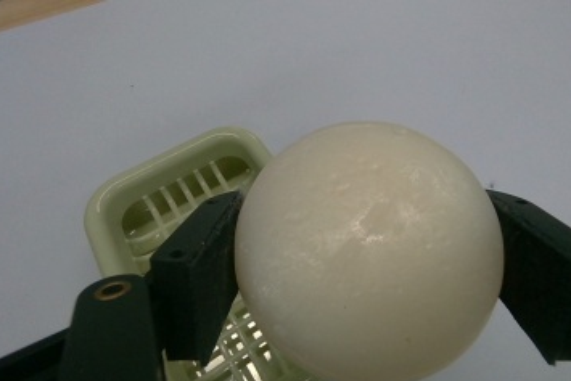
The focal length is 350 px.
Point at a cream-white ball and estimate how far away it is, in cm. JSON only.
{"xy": [370, 259], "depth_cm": 7.0}
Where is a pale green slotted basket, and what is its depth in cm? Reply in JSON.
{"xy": [177, 188], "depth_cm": 16.9}
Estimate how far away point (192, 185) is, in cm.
17.2
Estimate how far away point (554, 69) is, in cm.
24.0
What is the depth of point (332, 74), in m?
0.23
